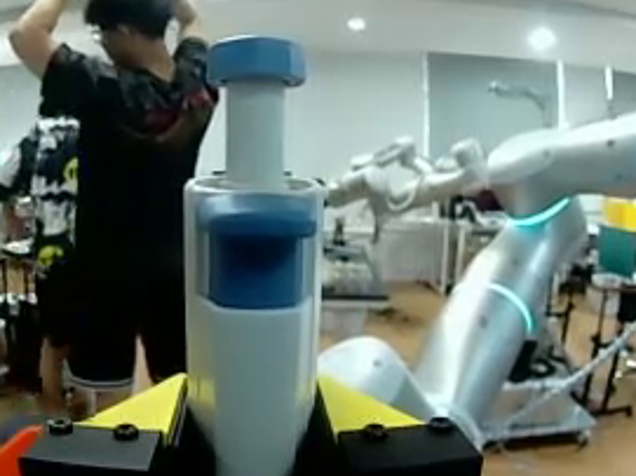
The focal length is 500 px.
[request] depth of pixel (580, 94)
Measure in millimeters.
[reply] 5154 millimeters.
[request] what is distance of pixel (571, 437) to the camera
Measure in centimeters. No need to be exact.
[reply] 204 centimeters.
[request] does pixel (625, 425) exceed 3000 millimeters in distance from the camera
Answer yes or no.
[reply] No.
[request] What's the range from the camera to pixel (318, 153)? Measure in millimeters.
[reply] 5129 millimeters.
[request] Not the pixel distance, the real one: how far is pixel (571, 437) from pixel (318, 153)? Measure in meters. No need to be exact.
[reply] 3.80 meters.
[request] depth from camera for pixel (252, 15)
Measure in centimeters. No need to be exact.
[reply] 392 centimeters.
